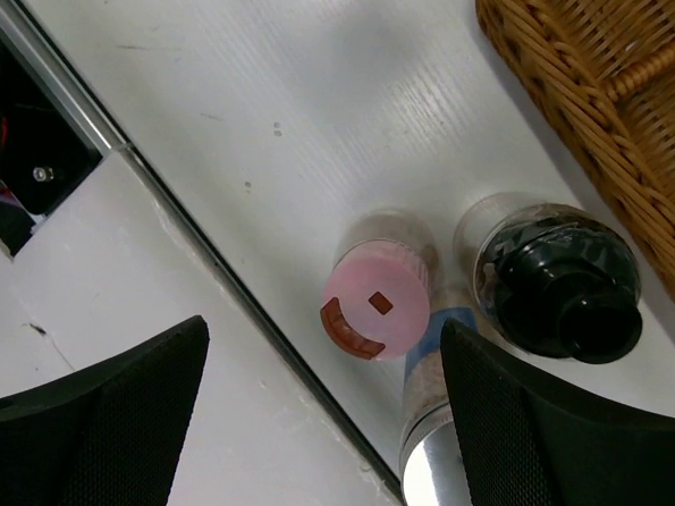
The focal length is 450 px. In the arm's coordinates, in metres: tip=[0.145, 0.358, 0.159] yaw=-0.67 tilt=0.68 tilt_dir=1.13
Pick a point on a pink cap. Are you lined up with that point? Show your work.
Pink cap: pixel (377, 306)
Spot straight below the gripper: (344, 295)
Offset right in the picture ≈ 0.015 m
Offset up in the picture ≈ -0.004 m
Picture right, in the arm's axes = (cos(yaw), sin(yaw)) = (cos(-0.67), sin(-0.67)) = (0.784, -0.621)
Picture up, in the arm's axes = (-sin(yaw), cos(yaw)) = (0.621, 0.784)
Move = offset right × picture right + offset up × picture up = 0.015 × (0.784, -0.621) + (-0.004) × (0.621, 0.784) = (0.009, -0.012) m
Target = tip + move = (0.145, 0.358) + (0.009, -0.012) = (0.154, 0.346) m
Length of the move = √(0.009² + (-0.012)²) = 0.015 m
Lined up (within 0.02 m)? 0.015 < 0.02, so yes
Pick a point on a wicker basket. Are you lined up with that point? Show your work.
Wicker basket: pixel (604, 65)
Spot straight below the gripper: (344, 295)
Offset right in the picture ≈ 0.124 m
Offset up in the picture ≈ 0.108 m
Picture right, in the arm's axes = (cos(yaw), sin(yaw)) = (cos(-0.67), sin(-0.67)) = (0.784, -0.621)
Picture up, in the arm's axes = (-sin(yaw), cos(yaw)) = (0.621, 0.784)
Move = offset right × picture right + offset up × picture up = 0.124 × (0.784, -0.621) + 0.108 × (0.621, 0.784) = (0.164, 0.008) m
Target = tip + move = (0.145, 0.358) + (0.164, 0.008) = (0.309, 0.366) m
Length of the move = √(0.164² + 0.008²) = 0.164 m
Lined up (within 0.02 m)? 0.164 ≥ 0.02, so no
